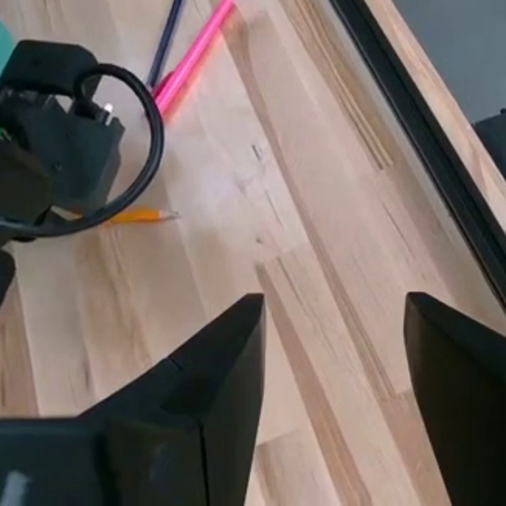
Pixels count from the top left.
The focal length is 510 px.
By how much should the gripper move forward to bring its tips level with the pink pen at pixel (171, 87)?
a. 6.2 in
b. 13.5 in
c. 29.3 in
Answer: b.
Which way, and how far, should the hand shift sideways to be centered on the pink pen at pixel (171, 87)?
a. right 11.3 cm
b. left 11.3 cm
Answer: b.
